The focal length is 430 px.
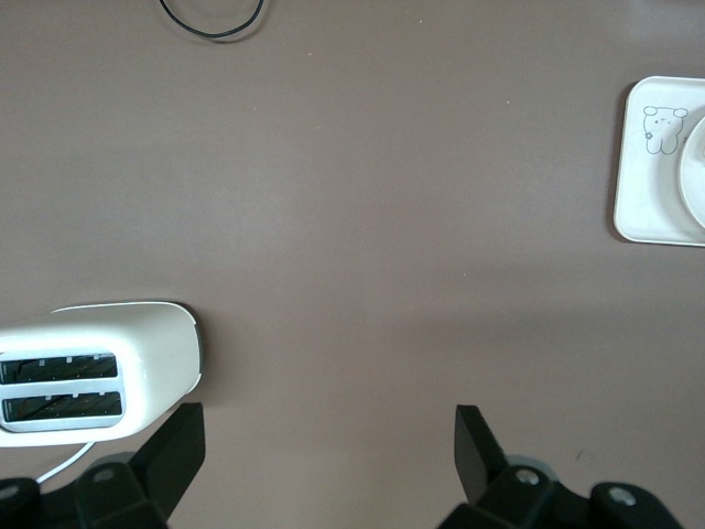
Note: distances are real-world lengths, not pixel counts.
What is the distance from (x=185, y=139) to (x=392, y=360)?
42.0cm

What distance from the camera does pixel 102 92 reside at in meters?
0.577

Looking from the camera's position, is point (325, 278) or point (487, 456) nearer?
point (487, 456)

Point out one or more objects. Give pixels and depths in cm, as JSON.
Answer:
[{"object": "toaster", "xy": [95, 369], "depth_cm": 48.4}, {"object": "tray", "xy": [644, 182], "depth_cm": 57.8}]

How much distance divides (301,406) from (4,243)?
474mm

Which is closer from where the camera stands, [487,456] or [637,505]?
[637,505]

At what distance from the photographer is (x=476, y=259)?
59.3 centimetres

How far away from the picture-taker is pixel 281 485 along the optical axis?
0.617m

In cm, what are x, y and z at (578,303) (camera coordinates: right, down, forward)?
(31.3, 4.8, 59.7)

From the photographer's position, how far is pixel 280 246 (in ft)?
1.943

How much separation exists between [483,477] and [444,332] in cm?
49.2

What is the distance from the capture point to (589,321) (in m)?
0.599

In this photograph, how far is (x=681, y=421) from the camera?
0.608m

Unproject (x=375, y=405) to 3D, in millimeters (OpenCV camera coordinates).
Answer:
(27, 193, 608)

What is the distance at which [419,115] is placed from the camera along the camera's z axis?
1.898 ft

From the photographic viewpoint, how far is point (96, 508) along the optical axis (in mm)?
90

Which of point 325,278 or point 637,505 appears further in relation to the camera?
point 325,278

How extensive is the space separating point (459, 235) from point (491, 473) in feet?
1.637
